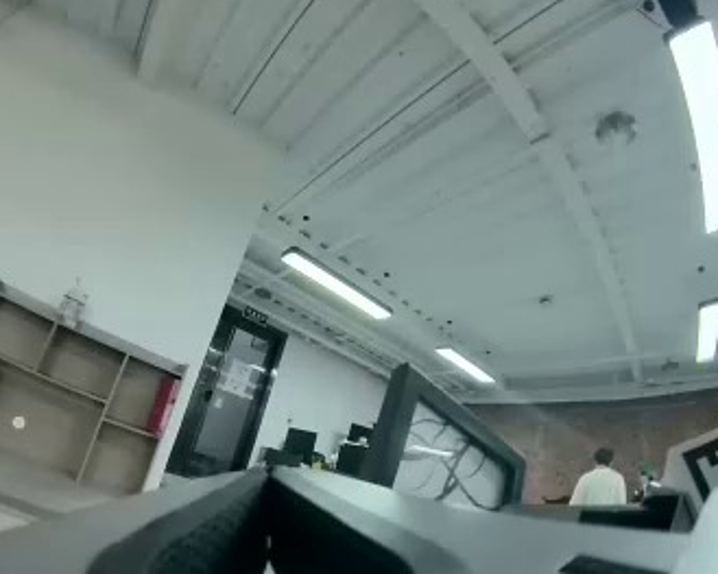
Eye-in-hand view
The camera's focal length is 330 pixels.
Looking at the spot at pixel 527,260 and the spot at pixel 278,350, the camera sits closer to the spot at pixel 527,260.
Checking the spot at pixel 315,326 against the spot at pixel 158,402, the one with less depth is the spot at pixel 158,402.
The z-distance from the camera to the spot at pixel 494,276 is 10 feet.
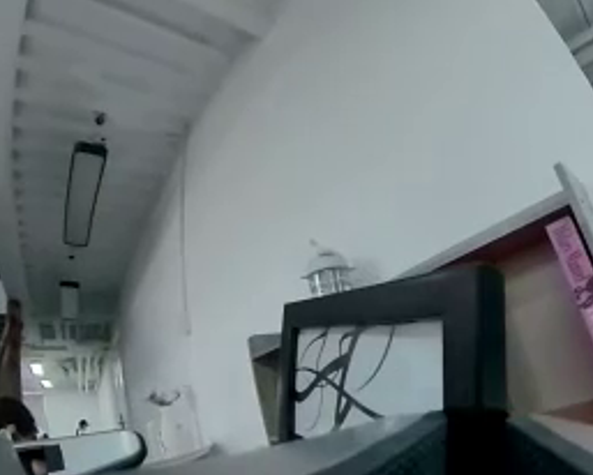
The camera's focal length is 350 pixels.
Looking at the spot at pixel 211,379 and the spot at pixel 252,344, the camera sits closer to the spot at pixel 252,344.
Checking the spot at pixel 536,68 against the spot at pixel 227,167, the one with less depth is the spot at pixel 536,68.
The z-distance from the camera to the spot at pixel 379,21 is 3 feet.
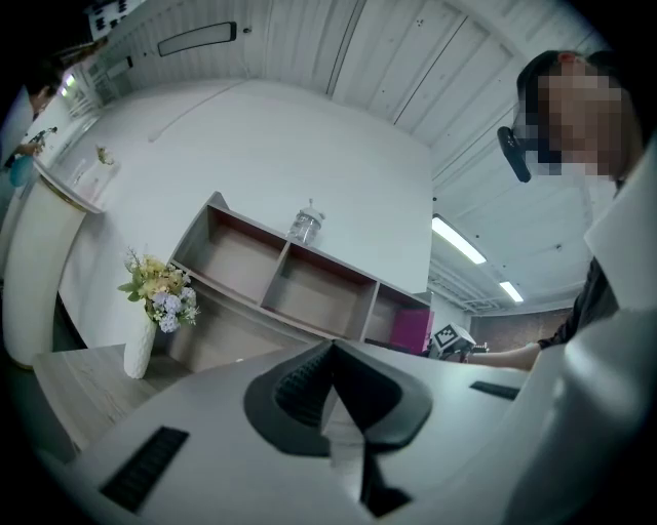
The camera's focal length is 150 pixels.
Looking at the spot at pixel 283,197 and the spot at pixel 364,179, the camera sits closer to the spot at pixel 283,197.
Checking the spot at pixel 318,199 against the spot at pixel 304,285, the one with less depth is the spot at pixel 304,285.
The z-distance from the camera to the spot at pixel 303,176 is 2 feet.
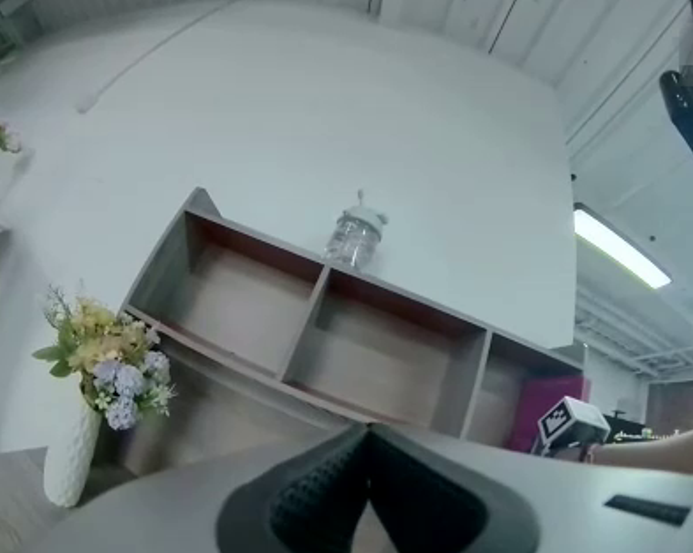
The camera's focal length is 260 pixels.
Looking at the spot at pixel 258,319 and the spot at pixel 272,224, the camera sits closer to the spot at pixel 258,319.
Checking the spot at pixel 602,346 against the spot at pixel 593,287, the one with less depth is the spot at pixel 593,287.
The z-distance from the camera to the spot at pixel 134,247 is 2 feet.
